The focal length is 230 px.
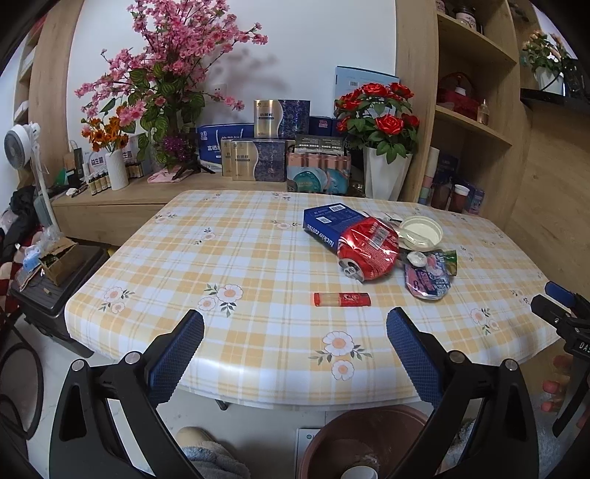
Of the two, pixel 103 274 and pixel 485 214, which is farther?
pixel 485 214

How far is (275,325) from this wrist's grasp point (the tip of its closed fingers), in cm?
17.2

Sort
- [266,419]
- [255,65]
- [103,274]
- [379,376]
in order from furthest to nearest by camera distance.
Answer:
1. [255,65]
2. [266,419]
3. [103,274]
4. [379,376]

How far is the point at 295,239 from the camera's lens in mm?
464

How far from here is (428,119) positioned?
537 millimetres

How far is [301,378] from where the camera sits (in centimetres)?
22.5

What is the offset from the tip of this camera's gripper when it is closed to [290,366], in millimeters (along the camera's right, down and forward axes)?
(-3, 105, 105)

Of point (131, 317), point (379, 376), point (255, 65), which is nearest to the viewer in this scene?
point (379, 376)

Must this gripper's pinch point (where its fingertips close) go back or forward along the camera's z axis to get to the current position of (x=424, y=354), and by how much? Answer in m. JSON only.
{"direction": "back", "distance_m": 0.061}

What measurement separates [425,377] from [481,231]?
0.784 m

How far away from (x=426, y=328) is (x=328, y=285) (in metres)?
0.171

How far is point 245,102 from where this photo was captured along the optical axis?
0.880 meters

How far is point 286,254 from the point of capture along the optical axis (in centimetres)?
41.8

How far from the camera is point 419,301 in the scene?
12.77 inches

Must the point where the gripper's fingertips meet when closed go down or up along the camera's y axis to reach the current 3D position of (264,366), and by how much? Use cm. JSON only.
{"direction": "down", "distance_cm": 10.5}

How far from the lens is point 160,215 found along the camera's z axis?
1.770ft

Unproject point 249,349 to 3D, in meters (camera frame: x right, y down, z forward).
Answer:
(-0.053, 0.126, 0.251)

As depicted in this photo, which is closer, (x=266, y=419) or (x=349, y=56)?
(x=266, y=419)

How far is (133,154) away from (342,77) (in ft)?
3.505

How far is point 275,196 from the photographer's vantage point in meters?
0.664

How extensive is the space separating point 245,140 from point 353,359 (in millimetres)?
811

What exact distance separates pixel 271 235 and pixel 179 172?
701 millimetres

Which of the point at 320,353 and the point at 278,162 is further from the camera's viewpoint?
the point at 278,162

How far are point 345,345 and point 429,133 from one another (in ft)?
2.189

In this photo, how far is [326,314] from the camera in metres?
0.304

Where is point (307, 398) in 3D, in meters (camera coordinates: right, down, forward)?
(0.016, 0.173, 0.213)

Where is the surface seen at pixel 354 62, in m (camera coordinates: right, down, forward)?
(0.267, -0.800, 0.732)
